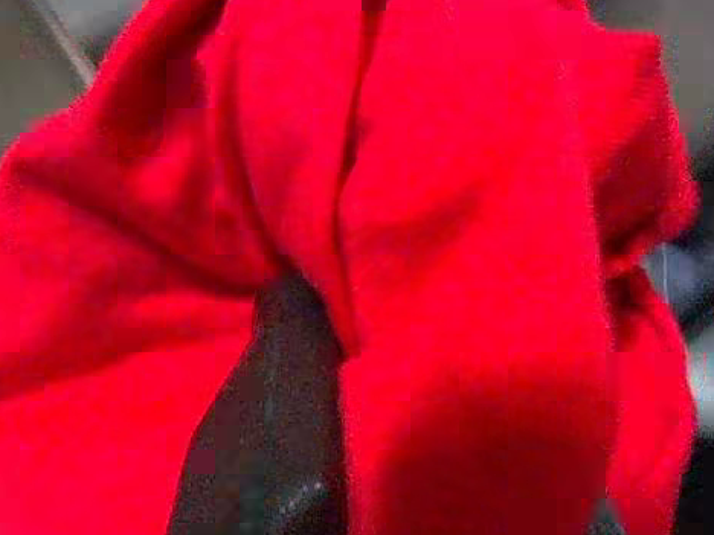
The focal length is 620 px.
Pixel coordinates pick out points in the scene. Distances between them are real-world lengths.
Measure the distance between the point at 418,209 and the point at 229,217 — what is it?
0.139ft

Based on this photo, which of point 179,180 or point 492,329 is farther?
point 179,180

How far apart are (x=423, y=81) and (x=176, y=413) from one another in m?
0.066

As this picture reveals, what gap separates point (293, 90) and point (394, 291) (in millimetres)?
27

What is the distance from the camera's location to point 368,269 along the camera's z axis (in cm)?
6.3

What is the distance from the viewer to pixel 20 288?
98mm

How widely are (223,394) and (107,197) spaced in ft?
0.136

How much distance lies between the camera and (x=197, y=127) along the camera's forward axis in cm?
9.2

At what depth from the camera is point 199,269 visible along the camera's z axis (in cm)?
10.2

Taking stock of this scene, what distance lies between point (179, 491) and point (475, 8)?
61 millimetres

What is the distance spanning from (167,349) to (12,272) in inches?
1.11

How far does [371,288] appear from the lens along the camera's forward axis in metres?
0.063

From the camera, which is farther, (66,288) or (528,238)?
(66,288)

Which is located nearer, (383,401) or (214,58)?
(383,401)

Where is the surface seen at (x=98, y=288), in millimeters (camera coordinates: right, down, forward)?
(-42, 4, 100)

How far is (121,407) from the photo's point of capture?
3.95 inches

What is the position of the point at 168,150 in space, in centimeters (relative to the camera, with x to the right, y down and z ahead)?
(-2.9, -1.8, 9.3)

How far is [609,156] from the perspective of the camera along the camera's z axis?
0.073 metres

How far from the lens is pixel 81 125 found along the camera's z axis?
0.091 meters

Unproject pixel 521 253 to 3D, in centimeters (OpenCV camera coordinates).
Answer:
(1.5, -0.1, 5.7)

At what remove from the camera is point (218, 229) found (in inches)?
3.78
